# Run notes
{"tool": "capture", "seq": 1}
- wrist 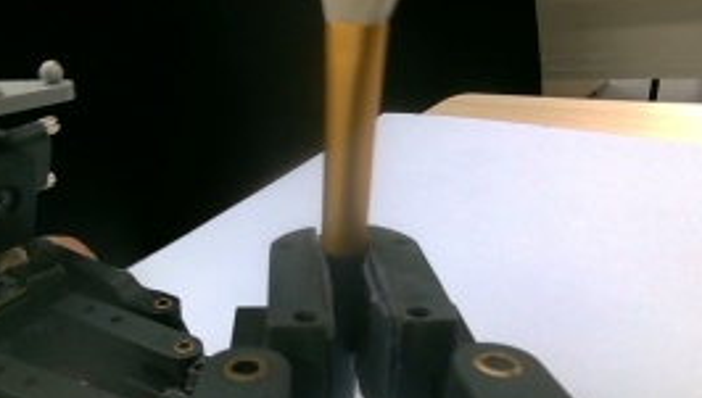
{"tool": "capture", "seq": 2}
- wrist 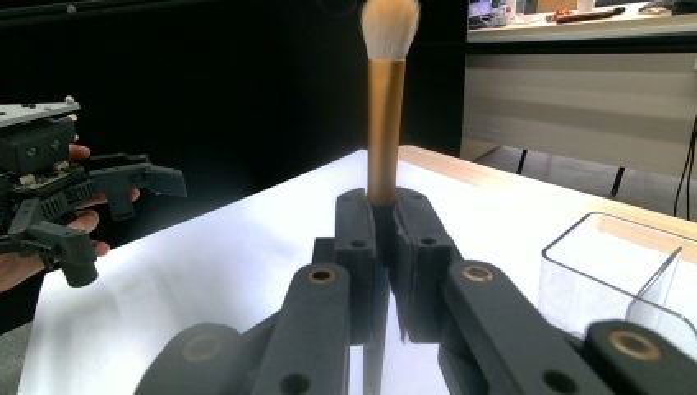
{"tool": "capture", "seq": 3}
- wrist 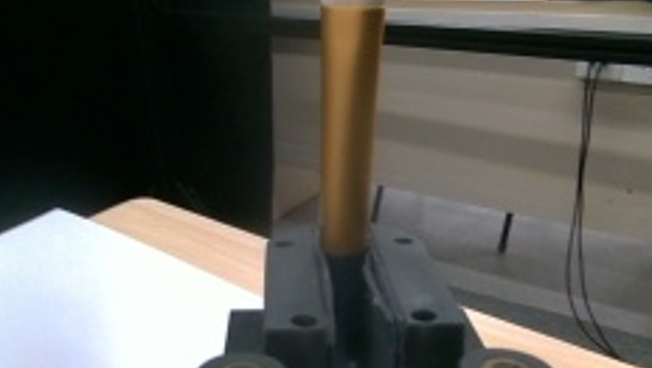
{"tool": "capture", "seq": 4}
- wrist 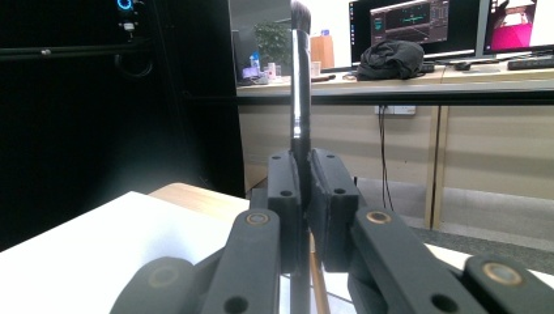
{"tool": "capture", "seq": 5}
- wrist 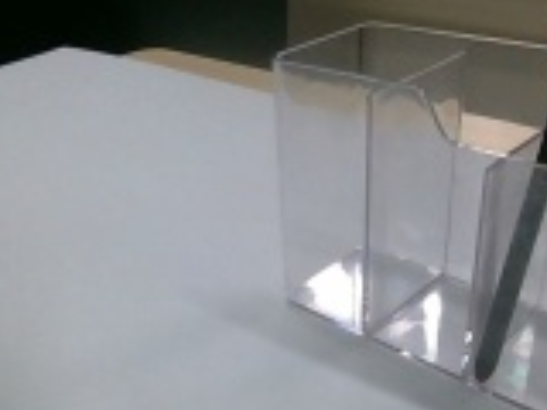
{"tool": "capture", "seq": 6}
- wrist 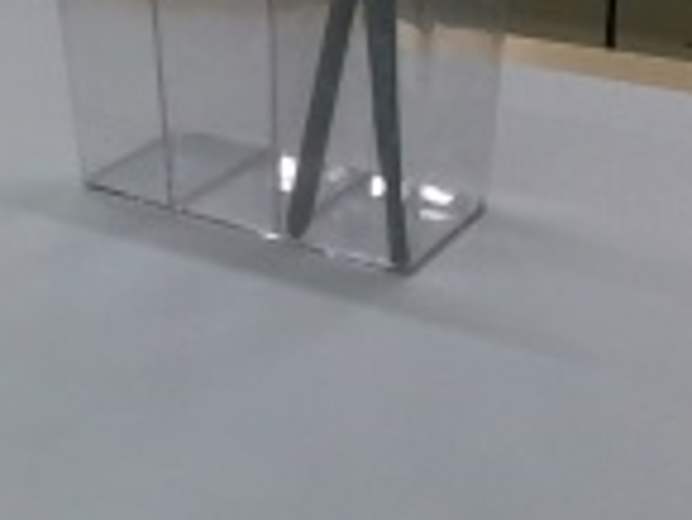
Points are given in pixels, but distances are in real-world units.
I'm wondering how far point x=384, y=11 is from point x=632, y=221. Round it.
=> 11 centimetres.
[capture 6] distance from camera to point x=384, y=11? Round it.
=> 27 centimetres.
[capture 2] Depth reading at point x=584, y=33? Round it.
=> 97 centimetres.
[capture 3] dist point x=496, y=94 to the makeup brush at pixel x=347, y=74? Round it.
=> 144 centimetres.
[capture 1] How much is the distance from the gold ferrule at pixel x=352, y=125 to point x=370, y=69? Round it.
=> 1 centimetre.
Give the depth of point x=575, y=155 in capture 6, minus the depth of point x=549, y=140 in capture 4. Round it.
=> -67 centimetres.
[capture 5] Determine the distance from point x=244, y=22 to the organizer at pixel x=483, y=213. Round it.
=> 130 centimetres.
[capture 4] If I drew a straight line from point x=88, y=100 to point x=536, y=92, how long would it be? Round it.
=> 158 centimetres.
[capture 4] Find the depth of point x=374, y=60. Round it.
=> 126 centimetres.
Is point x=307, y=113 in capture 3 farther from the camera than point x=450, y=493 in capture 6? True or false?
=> True.
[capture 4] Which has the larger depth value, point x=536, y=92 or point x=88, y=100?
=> Point x=88, y=100.
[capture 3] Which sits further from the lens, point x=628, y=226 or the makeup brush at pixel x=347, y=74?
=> Point x=628, y=226.
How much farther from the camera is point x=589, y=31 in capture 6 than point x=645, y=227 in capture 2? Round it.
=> 141 centimetres.
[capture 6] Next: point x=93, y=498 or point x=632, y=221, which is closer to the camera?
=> Point x=93, y=498.
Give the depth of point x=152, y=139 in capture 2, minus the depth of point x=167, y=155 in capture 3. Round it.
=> -53 centimetres.
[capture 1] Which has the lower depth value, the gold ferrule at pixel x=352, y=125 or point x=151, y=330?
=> The gold ferrule at pixel x=352, y=125.
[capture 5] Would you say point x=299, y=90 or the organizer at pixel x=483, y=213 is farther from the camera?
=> Point x=299, y=90.
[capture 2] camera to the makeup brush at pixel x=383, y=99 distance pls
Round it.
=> 9 centimetres.
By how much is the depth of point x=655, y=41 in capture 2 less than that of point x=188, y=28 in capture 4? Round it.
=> 49 centimetres.
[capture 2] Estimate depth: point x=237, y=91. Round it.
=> 125 centimetres.
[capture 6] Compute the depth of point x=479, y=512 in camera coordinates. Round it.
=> 22 centimetres.
